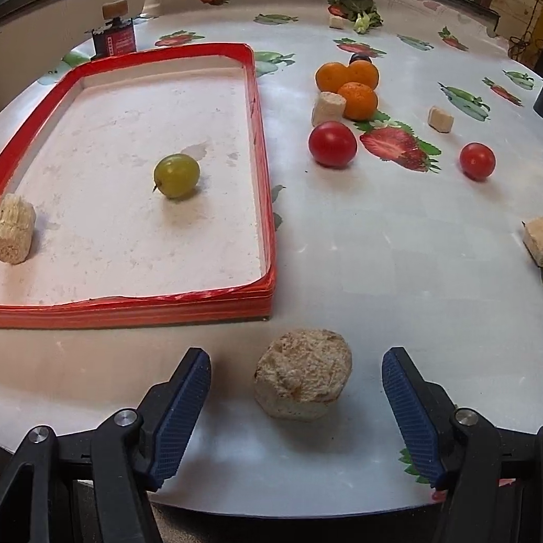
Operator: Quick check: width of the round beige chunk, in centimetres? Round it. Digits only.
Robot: 4
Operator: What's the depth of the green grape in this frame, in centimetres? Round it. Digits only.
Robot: 17
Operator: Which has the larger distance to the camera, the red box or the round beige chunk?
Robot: red box
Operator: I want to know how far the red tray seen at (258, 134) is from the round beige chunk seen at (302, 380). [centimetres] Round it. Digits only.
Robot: 15
